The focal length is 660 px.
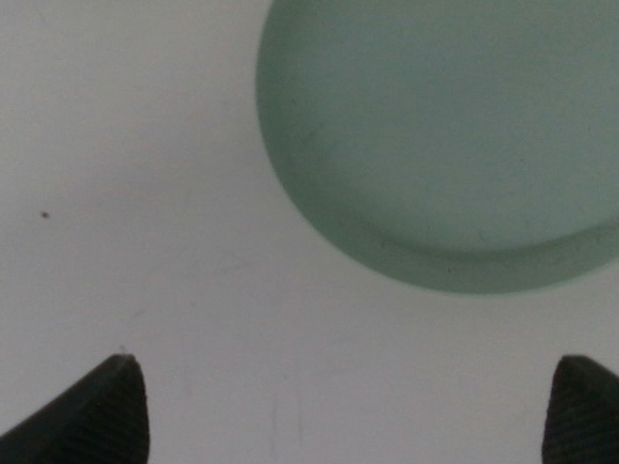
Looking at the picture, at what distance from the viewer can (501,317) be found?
0.27 meters

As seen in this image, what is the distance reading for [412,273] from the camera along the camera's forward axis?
10.65 inches

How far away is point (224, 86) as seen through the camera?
29.8 centimetres

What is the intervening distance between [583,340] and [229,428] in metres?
0.15

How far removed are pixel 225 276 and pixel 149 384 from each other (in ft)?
0.19

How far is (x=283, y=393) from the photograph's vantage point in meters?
0.28

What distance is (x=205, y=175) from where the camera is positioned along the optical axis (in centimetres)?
29.3

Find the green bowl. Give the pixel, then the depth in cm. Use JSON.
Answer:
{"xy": [501, 123], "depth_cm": 27.3}

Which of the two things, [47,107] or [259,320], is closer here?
[259,320]

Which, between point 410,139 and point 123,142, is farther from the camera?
point 123,142

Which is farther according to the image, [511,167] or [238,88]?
[238,88]

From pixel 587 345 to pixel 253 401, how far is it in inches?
5.34

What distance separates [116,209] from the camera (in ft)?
0.97

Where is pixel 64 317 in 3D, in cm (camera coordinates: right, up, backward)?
(-10.9, -3.8, -29.3)

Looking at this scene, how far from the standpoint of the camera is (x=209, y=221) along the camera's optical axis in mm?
290

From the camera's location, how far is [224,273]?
286 millimetres

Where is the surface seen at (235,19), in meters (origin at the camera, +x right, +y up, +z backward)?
(-0.034, 0.097, -0.302)

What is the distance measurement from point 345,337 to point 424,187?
7.1cm
